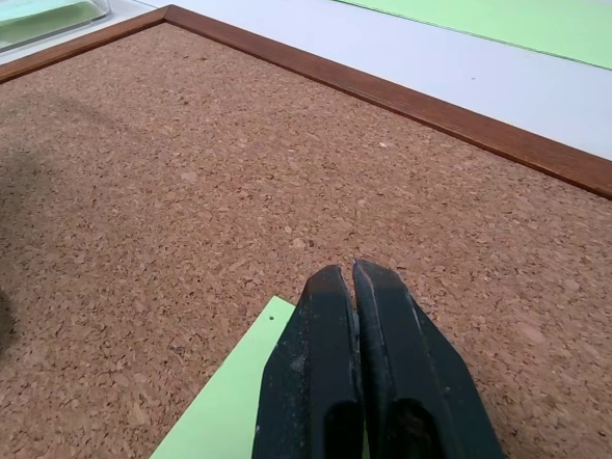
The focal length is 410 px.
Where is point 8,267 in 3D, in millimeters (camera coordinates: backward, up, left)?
(-126, -12, 92)

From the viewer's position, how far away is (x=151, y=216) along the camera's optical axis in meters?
0.138

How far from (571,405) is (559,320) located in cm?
2.2

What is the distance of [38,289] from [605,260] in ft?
0.537

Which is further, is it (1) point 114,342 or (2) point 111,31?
(2) point 111,31

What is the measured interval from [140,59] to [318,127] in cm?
12.2

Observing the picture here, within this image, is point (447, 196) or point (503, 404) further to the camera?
point (447, 196)

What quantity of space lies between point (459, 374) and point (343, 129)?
121mm

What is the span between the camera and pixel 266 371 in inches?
2.60

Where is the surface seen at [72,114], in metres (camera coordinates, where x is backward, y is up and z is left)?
(-0.187, 0.053, 0.107)

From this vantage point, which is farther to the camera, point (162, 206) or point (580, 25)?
point (580, 25)

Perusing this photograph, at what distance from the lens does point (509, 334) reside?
0.332ft

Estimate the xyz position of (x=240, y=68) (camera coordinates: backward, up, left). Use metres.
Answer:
(-0.210, 0.083, 0.034)

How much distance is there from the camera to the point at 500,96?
202mm

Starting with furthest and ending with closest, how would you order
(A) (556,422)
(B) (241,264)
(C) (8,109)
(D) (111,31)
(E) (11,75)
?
(D) (111,31)
(E) (11,75)
(C) (8,109)
(B) (241,264)
(A) (556,422)

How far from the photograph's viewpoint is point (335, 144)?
0.159 m

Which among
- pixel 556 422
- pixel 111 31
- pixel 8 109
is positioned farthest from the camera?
pixel 111 31

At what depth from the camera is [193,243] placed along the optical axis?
12.8 cm

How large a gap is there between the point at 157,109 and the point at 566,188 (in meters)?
0.168

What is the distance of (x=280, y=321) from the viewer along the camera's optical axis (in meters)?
0.107

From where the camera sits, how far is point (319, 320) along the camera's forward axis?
0.239ft

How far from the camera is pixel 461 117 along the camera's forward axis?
164mm

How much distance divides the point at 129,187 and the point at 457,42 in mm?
210
